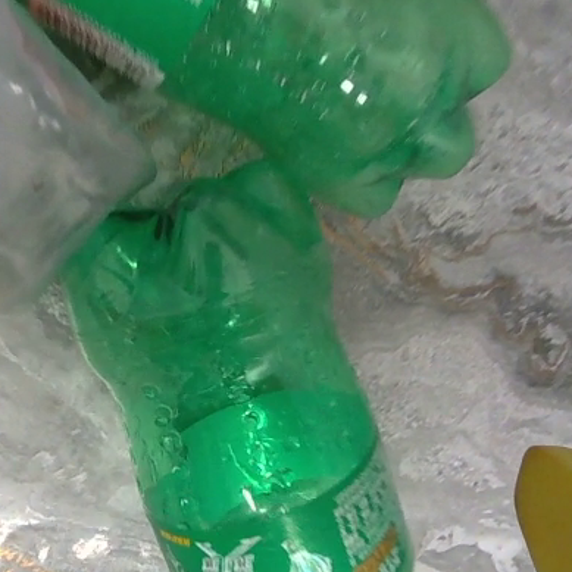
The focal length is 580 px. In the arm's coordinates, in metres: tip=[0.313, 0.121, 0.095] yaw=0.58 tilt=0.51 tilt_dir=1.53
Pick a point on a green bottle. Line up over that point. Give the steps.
Green bottle: pixel (255, 453)
Spot straight below the gripper: (215, 440)
Gap right in the picture ≈ 0.007 m
Gap up in the picture ≈ -0.004 m
Picture right, in the arm's axes = (cos(yaw), sin(yaw)) = (cos(0.58), sin(0.58)) = (0.836, 0.548)
Picture up, in the arm's axes = (-sin(yaw), cos(yaw)) = (-0.548, 0.836)
Move = gap right × picture right + gap up × picture up = 0.007 × (0.836, 0.548) + (-0.004) × (-0.548, 0.836) = (0.008, 0.000) m
New position = tip + move = (0.313, 0.121) + (0.008, 0.000) = (0.321, 0.121) m
Distance to move = √(0.008² + 0.000²) = 0.008 m
Lined up before moving (within 0.02 m)? 0.008 < 0.02, so yes
